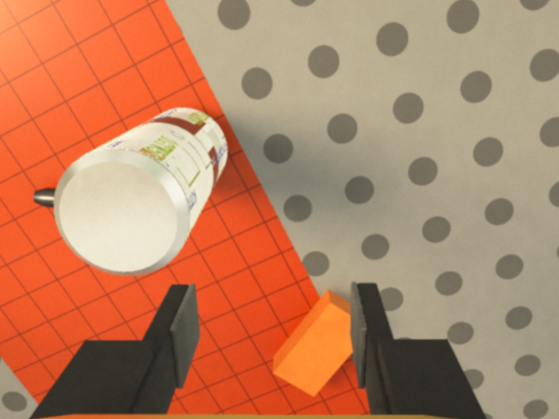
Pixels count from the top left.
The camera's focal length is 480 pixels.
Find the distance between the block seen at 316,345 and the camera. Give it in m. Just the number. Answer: 0.335
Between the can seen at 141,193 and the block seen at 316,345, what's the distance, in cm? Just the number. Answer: 20.1
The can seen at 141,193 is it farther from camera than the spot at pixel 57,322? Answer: no
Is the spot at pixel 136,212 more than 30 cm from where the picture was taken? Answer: no
